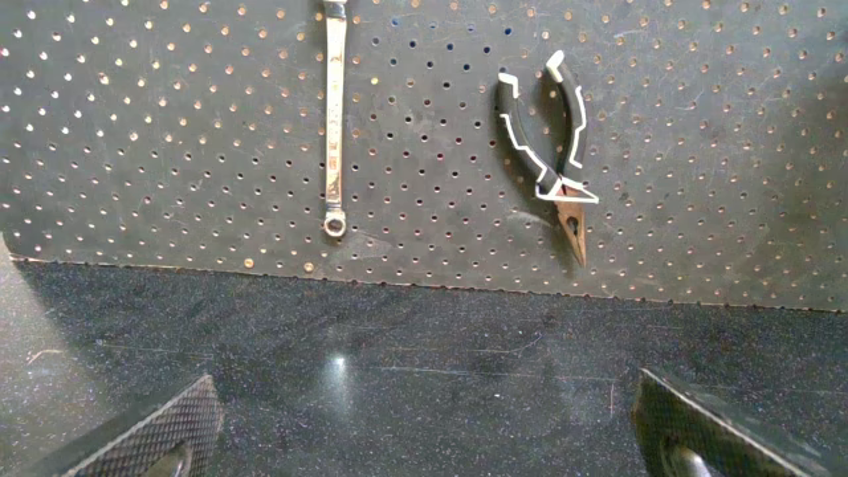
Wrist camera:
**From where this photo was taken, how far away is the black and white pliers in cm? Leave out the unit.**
32.7

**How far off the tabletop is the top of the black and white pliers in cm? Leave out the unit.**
17.9

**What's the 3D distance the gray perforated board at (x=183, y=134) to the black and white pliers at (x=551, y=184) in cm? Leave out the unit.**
28.3

